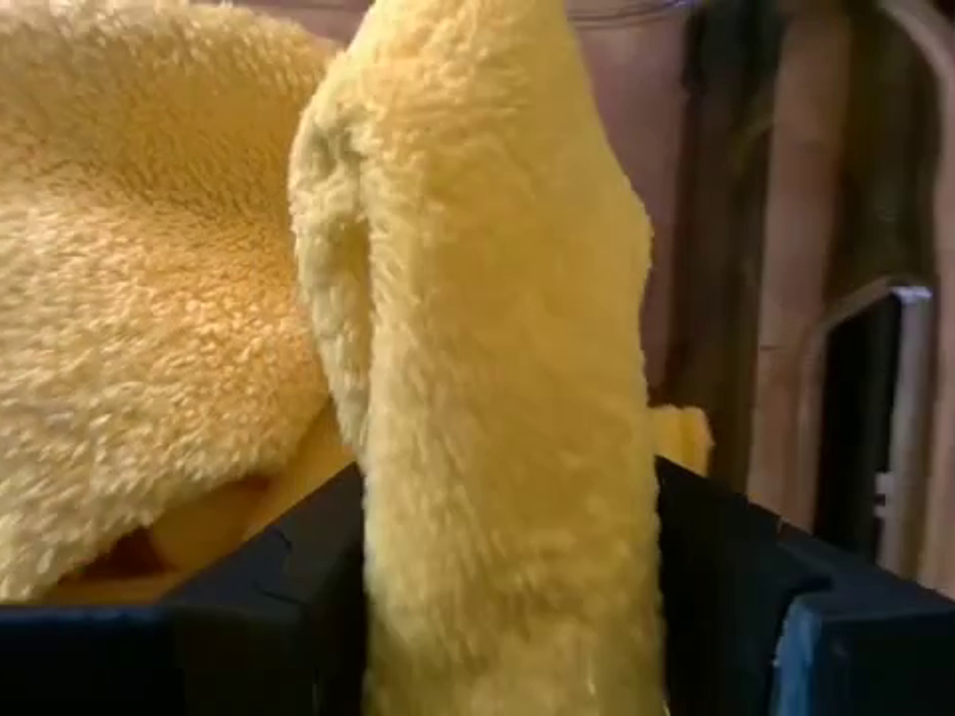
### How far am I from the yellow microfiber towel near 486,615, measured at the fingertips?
3.9 centimetres.

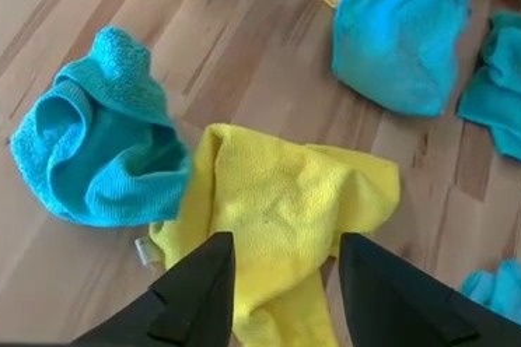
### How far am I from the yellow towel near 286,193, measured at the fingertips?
23.6 centimetres.

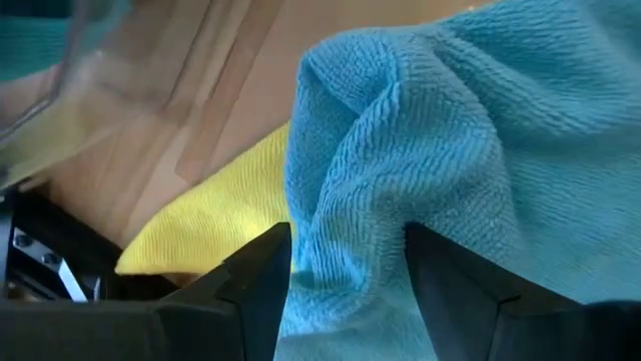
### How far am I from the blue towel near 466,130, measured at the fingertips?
5.0 centimetres.

